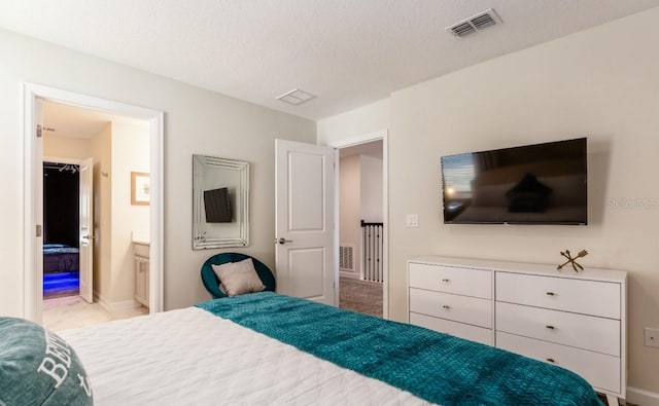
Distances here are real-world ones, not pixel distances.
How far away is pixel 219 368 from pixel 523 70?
285 cm

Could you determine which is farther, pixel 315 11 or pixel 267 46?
pixel 267 46

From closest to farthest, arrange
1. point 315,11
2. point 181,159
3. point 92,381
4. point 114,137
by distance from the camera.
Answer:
1. point 92,381
2. point 315,11
3. point 181,159
4. point 114,137

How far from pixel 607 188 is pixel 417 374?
2.07 meters

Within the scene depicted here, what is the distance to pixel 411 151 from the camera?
334cm

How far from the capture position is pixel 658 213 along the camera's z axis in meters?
2.10

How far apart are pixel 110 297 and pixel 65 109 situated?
7.52 ft

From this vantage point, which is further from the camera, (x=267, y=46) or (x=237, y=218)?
(x=237, y=218)

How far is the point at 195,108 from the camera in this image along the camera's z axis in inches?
133

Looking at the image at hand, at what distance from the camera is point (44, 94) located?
2.52 m

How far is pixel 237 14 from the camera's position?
2182mm

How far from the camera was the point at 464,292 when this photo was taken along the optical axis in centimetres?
249

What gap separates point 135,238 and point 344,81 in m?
3.47

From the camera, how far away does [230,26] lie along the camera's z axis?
90.6 inches

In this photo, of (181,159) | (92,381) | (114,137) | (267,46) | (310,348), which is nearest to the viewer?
(92,381)

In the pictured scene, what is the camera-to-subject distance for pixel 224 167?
11.8 feet

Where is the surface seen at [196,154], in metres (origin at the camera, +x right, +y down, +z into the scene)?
(-1.30, -0.47, 3.37)

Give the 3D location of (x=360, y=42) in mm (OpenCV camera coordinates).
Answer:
(229, -1173, 2523)

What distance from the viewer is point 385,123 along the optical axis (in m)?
3.71

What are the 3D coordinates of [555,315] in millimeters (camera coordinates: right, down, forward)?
(1374, 682, 2102)

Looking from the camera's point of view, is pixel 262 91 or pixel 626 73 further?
pixel 262 91

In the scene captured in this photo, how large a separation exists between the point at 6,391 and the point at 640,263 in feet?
9.66

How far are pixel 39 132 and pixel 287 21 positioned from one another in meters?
2.01
